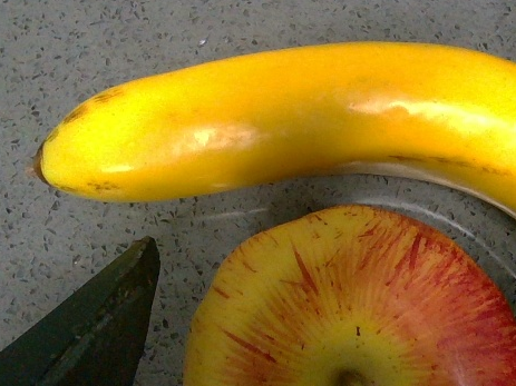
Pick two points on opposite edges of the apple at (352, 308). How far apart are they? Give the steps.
True span ≈ 5.6 cm
Endpoints: (198, 308), (509, 308)
Span in the image = 509 − 198 = 311 px
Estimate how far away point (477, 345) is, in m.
0.073
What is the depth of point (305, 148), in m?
0.115
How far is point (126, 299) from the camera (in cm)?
8.2
